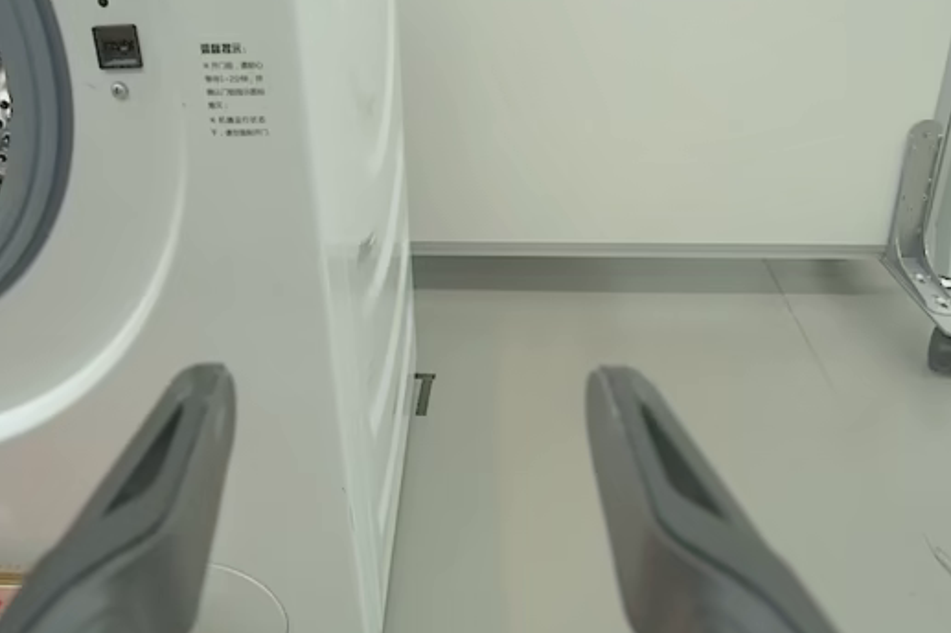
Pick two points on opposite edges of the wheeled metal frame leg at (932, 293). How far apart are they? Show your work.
Actual size ≈ 26.1 cm
Edge pixels: (905, 154), (949, 374)
Apparent size = √((949 − 905)² + (374 − 154)²) = 224 px
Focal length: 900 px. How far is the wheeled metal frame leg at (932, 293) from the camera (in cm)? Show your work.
Distance = focal length × actual size / apparent size = 900 × 26.1 / 224 = 104.9 cm
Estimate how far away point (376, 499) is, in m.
0.662
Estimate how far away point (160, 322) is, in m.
0.498
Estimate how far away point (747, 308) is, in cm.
113.3
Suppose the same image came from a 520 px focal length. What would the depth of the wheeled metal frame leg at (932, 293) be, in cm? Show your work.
Distance = focal length × actual size / apparent size = 520 × 26.1 / 224 = 60.6 cm
